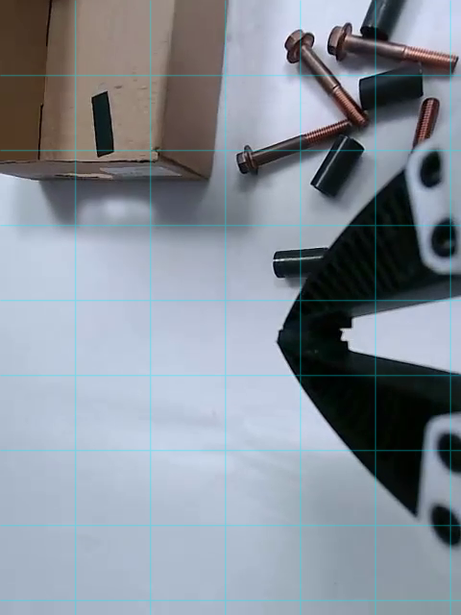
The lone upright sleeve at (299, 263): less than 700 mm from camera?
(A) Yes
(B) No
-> (A) Yes
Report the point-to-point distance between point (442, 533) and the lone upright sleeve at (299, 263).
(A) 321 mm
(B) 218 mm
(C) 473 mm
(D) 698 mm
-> (B) 218 mm
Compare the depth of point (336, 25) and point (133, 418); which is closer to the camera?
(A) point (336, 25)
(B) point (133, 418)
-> (A) point (336, 25)
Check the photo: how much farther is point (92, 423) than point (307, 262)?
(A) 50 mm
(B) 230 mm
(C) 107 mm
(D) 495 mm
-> (C) 107 mm
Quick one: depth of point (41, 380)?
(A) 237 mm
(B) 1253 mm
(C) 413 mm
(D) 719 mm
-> (C) 413 mm
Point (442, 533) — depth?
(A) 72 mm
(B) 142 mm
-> (A) 72 mm
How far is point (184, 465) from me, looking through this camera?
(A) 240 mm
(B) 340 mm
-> (B) 340 mm
